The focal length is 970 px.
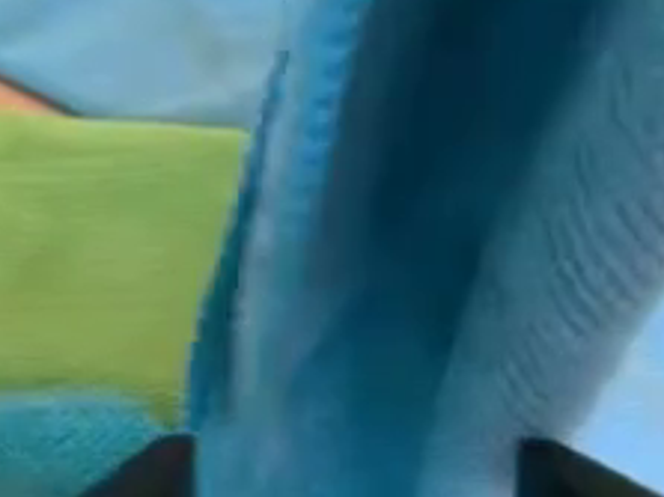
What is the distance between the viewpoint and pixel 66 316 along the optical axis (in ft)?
0.719

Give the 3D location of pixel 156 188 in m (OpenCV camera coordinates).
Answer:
(-0.047, -0.015, 0.259)

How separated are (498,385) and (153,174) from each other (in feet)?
0.550

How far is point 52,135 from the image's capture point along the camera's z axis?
0.859 feet

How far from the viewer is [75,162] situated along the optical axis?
0.257 meters

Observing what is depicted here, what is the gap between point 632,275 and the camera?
0.331ft

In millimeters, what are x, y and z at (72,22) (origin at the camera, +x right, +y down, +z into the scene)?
(-82, -71, 310)

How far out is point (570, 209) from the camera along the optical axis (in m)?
0.100

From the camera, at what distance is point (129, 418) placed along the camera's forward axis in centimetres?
19.7

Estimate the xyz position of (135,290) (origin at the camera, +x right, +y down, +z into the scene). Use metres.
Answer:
(-0.048, 0.010, 0.233)

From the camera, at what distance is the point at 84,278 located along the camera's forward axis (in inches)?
9.05

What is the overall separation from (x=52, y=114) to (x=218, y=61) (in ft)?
0.198

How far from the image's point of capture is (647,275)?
0.101m

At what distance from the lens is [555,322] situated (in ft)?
0.349
